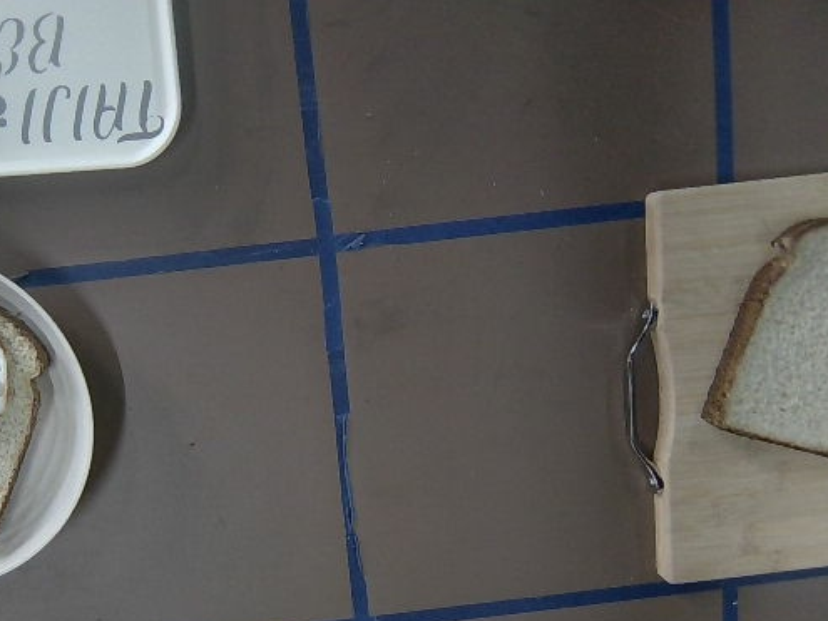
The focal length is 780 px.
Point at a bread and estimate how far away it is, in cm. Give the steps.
Position in the image: (775, 392)
Endpoints: (773, 241), (773, 442)
Size in pixels = 442 - 241 = 201 px
Physical size ≈ 11.6 cm
Depth = focal length * physical size / size in pixels = 780 * 11.6 / 201 = 45.0 cm
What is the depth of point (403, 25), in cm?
43.4
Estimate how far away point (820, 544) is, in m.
0.479
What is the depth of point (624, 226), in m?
0.456
